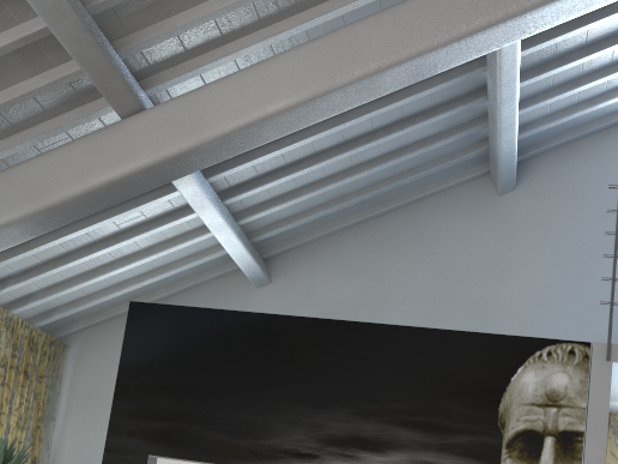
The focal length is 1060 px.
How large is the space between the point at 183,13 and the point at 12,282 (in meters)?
2.91

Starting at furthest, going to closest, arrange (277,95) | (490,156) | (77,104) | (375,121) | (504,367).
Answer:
(490,156) > (375,121) > (504,367) > (77,104) > (277,95)

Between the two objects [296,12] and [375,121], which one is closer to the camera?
[296,12]

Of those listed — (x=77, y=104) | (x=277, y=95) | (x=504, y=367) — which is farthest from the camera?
(x=504, y=367)

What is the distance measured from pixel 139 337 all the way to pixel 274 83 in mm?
2187

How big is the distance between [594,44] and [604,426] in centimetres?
252

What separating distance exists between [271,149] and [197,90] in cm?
150

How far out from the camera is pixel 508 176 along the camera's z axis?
26.5 feet

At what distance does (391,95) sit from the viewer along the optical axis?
269 inches

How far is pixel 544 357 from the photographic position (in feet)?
20.6

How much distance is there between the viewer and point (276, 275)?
8.49 meters

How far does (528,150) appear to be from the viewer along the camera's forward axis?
8.36 m

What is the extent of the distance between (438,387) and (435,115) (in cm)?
189

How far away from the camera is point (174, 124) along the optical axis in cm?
535

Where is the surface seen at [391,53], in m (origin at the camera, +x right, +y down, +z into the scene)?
(0.39, -0.85, 5.27)

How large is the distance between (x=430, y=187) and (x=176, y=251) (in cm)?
203

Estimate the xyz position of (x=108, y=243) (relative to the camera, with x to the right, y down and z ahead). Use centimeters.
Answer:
(-139, 8, 730)

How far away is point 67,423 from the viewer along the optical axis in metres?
8.38

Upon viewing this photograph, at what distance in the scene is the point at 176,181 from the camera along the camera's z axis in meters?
6.30

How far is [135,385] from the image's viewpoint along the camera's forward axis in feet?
21.7

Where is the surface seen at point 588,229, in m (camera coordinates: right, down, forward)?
(2.06, -0.01, 8.19)

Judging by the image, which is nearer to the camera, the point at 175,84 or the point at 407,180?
the point at 175,84
